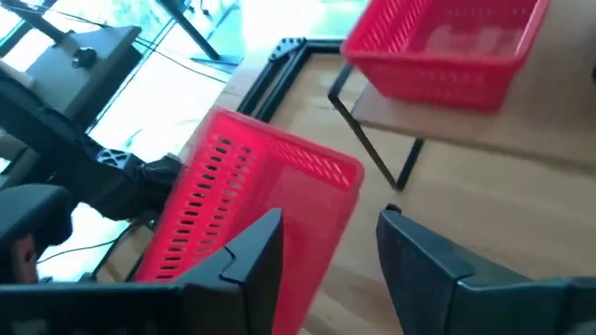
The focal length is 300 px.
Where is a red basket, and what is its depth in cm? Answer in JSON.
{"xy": [431, 46], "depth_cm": 27.5}
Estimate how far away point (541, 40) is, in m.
0.226
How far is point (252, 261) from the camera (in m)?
0.065
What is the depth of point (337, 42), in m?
0.567
